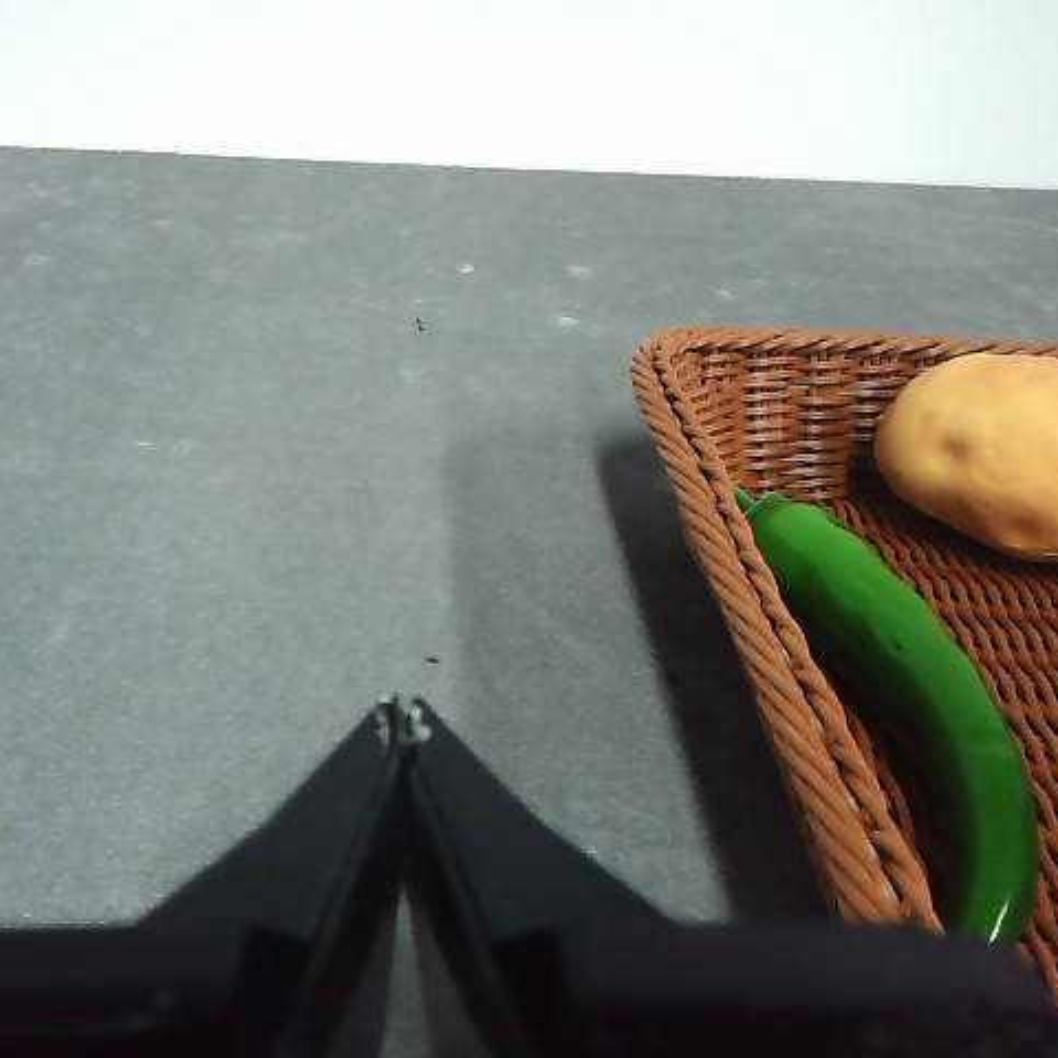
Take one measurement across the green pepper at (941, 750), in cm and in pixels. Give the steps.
True span ≈ 12.5 cm
Endpoints: (820, 508), (1027, 922)
Apparent span = √((1027 − 820)² + (922 − 508)²) = 463 px
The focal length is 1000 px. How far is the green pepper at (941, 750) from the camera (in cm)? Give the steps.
Depth = focal length × true span / apparent span = 1000 × 12.5 / 463 = 27.0 cm
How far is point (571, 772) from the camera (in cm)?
27.3
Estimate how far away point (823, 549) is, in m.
0.287
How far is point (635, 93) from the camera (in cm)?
70.5
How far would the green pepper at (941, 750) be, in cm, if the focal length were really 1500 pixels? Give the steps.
Depth = focal length × true span / apparent span = 1500 × 12.5 / 463 = 40.5 cm
